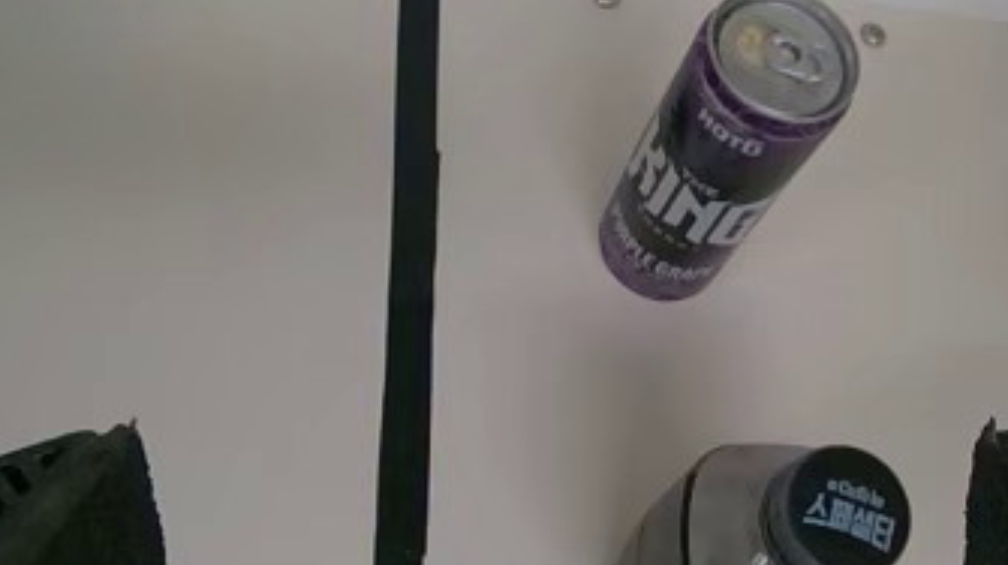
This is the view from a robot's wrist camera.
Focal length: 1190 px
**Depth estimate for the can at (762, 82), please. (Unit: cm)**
Approx. 39.3 centimeters

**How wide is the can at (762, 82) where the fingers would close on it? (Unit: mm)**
Approx. 52 millimeters

